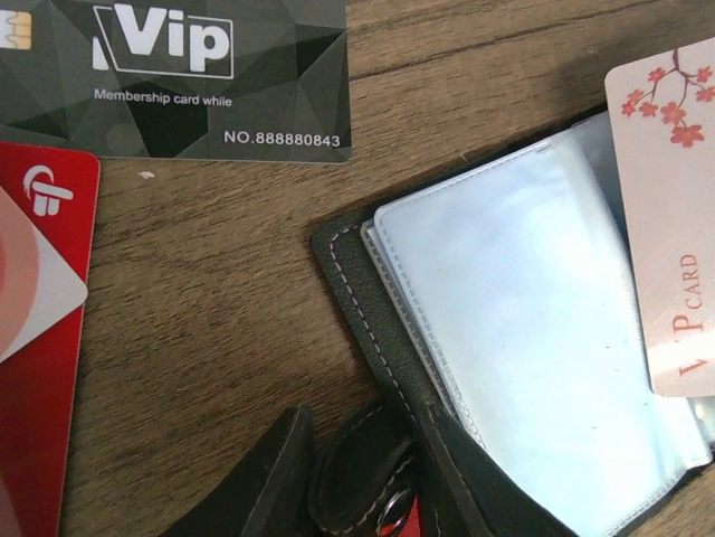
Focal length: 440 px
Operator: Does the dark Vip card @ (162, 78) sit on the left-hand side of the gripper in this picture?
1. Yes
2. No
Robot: 1
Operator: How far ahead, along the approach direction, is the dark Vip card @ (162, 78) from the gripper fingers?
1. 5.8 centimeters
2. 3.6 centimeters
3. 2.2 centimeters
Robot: 2
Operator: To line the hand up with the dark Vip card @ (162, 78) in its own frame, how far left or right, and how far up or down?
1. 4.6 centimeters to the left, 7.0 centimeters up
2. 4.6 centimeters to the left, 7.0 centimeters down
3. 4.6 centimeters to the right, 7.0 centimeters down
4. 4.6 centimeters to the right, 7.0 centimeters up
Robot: 1
